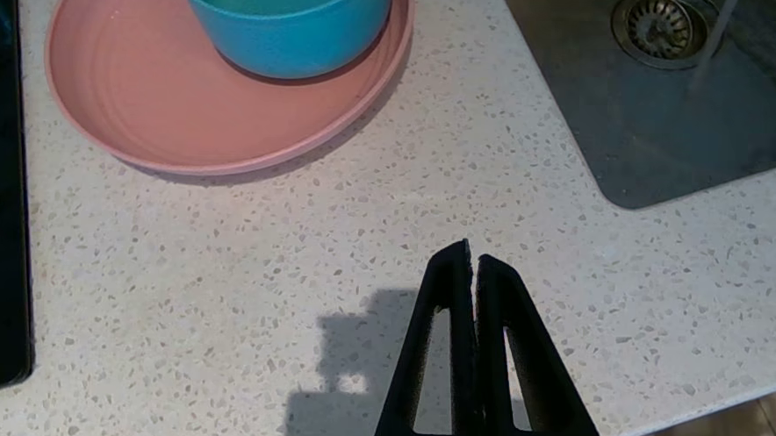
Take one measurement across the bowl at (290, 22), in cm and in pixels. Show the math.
Real size ≈ 9.4 cm
Endpoints: (200, 22), (384, 22)
Size in pixels = 384 - 200 = 184 px
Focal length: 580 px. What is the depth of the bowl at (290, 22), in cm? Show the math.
Depth = focal length · real size / size in pixels = 580 · 9.4 / 184 = 29.6 cm
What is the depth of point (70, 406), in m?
0.261
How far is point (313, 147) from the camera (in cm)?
30.3
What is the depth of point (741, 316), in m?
0.264
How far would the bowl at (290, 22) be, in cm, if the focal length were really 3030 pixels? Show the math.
Depth = focal length · real size / size in pixels = 3030 · 9.4 / 184 = 154.8 cm
